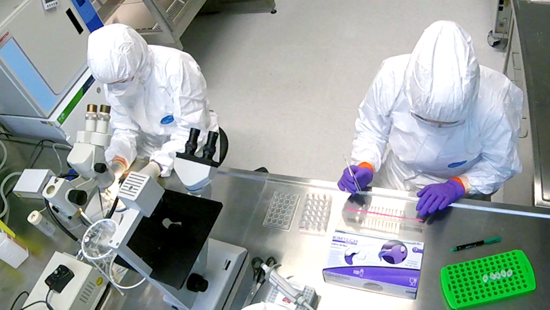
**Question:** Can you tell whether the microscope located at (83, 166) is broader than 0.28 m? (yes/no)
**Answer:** no

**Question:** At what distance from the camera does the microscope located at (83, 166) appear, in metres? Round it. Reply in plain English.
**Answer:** It's roughly 1.6 m from the lens.

